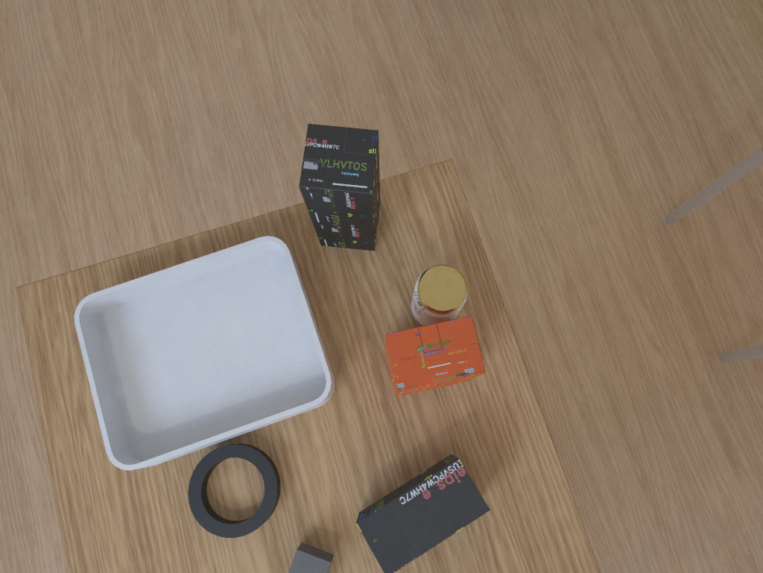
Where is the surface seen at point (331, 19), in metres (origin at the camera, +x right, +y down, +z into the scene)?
(-0.143, -0.767, 1.760)

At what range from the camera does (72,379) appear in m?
0.783

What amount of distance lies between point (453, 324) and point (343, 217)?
0.576ft

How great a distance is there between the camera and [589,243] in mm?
1613

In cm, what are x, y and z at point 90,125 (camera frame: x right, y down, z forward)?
(-80.7, -44.5, 169.4)

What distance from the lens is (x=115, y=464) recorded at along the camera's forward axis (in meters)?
0.707

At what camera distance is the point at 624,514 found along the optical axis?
146.9 centimetres

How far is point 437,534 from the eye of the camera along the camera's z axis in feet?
2.184

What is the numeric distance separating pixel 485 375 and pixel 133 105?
1386mm

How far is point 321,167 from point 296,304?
23.9cm

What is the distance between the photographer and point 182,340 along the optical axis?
790mm

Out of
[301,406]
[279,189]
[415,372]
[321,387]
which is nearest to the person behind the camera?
[415,372]

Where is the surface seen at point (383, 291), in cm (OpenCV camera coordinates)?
(0.2, 0.6, 80.5)

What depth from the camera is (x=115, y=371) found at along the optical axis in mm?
782

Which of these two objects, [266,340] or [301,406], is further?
[266,340]

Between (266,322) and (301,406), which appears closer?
(301,406)

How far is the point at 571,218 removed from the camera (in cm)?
162.7

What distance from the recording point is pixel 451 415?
2.528 ft

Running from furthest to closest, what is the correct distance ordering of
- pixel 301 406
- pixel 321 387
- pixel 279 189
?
1. pixel 279 189
2. pixel 321 387
3. pixel 301 406

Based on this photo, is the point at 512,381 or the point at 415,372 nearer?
the point at 415,372

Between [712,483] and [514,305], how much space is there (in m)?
0.635

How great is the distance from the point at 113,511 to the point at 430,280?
0.480 m

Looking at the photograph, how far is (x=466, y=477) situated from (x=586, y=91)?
4.473 ft
